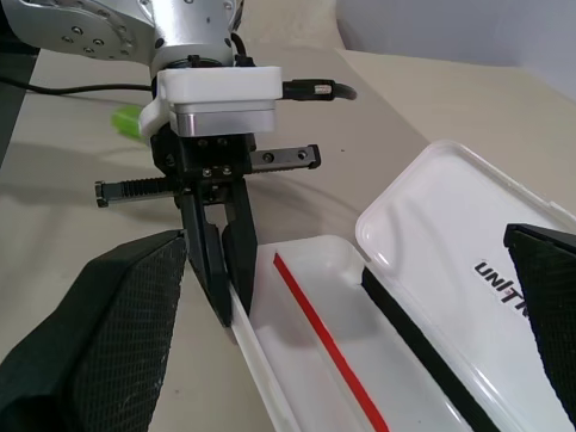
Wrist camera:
camera distance: the surface at (148, 111) less than the light-green marker near (128, 121)? Reply YES or NO. -> YES
Farther one, the surface at (191, 217) or the surface at (330, 210)? Reply in plain English. -> It would be the surface at (330, 210).
What's the as-the-crow-flies distance from the light-green marker near (128, 121) to the surface at (304, 304) (millimetres)? Reply in plain English. -> Straight line: 220 mm.
Which of the surface at (324, 372) and the surface at (233, 37) is the camera farther from? Reply in plain English. -> The more distant is the surface at (233, 37).
Quick one: depth of the surface at (304, 304) (millimetres)? Reply in plain English. -> Looks like 275 mm.
What's the camera's distance to the surface at (216, 140) (millimetres)? Reply in plain English. -> Maybe 251 mm.
